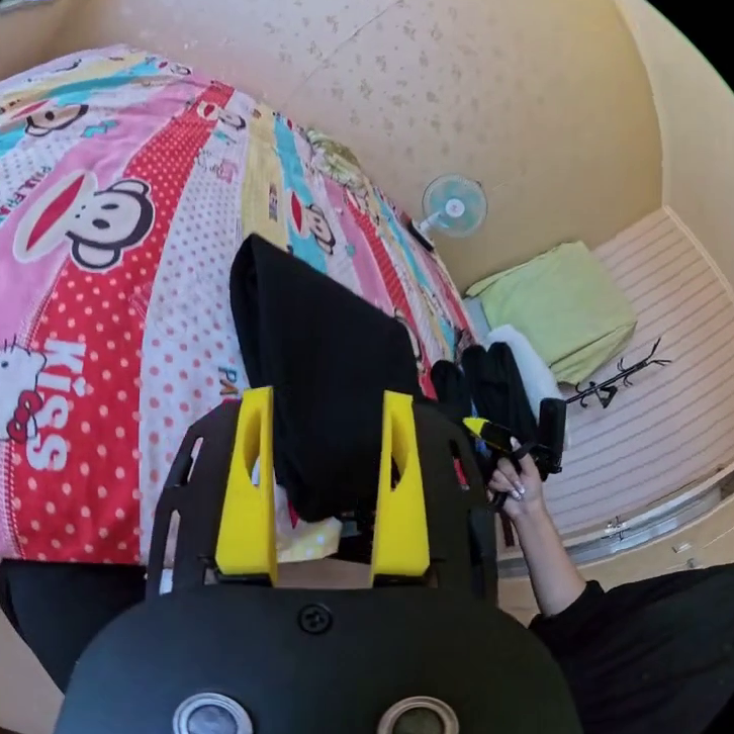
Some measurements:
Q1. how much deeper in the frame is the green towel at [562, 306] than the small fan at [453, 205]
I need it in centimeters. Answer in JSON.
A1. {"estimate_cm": 60.8}

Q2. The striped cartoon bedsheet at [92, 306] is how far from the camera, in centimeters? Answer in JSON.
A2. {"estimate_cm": 20.3}

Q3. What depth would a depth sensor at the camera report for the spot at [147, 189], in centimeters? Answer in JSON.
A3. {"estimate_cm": 32.7}

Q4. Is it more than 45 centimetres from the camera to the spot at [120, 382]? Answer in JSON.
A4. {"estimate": false}

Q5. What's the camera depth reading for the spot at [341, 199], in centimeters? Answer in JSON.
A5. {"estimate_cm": 108.2}

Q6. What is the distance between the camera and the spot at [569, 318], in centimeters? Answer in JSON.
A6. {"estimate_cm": 215.8}

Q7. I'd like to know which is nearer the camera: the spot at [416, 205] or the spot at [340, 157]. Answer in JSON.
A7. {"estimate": "spot at [340, 157]"}

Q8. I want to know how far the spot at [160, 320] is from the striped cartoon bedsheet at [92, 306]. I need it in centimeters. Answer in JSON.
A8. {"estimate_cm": 8.0}

